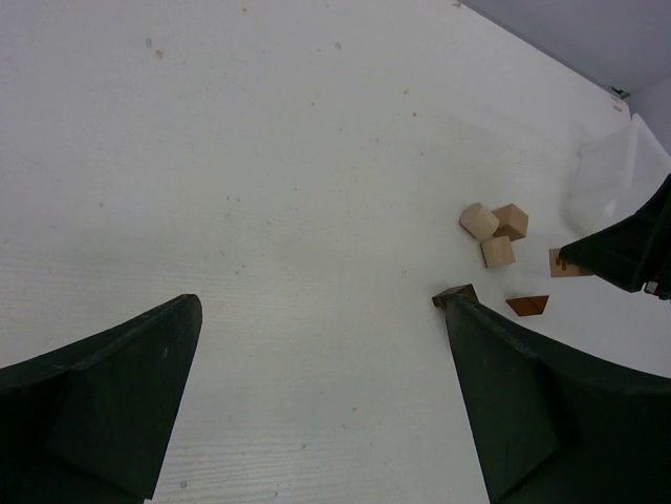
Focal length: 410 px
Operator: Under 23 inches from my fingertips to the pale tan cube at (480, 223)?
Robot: Yes
